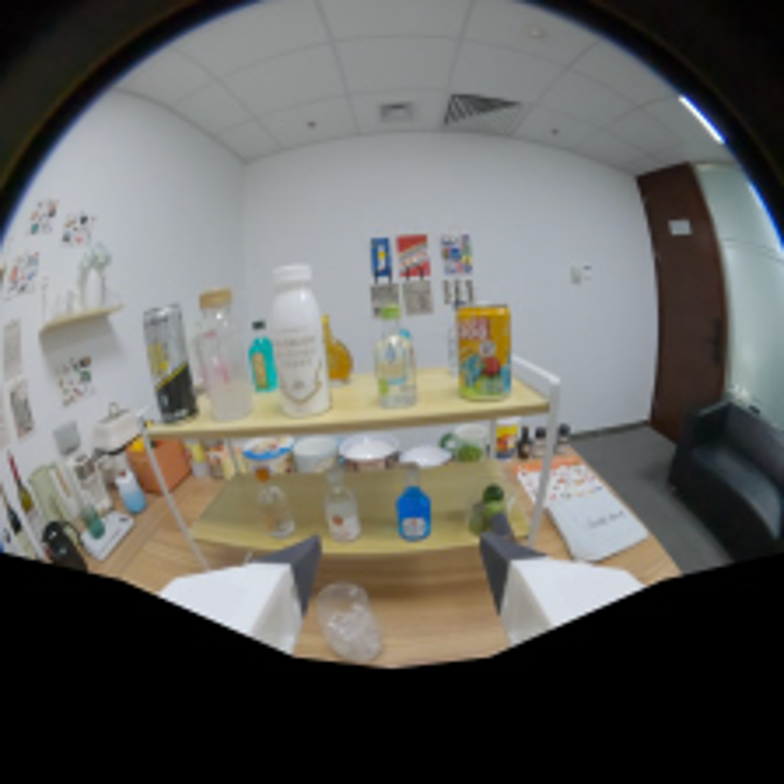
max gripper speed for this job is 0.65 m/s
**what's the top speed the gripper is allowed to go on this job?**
the gripper's max speed is 0.65 m/s.

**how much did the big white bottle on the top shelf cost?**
i can't tell its price from a photo.

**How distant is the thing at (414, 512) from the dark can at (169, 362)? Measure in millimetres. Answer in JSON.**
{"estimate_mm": 332}

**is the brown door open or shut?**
looks shut

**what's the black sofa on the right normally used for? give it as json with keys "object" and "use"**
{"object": "black sofa", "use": "sitting on"}

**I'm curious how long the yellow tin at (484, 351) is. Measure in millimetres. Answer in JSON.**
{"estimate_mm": 86}

